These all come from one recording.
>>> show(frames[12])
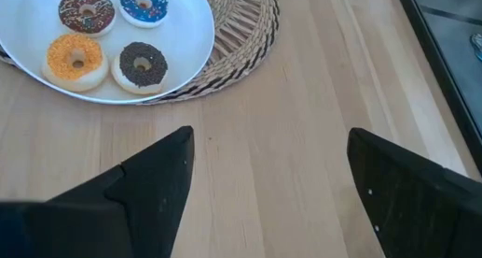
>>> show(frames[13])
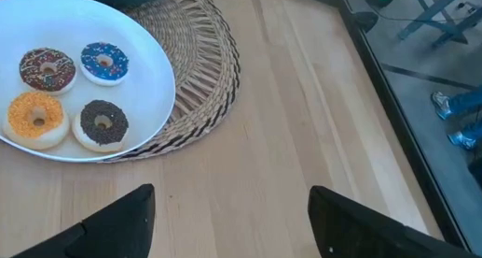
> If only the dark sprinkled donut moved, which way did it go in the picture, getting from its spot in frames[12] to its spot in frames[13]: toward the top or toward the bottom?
Toward the bottom.
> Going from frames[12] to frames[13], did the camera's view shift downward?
No.
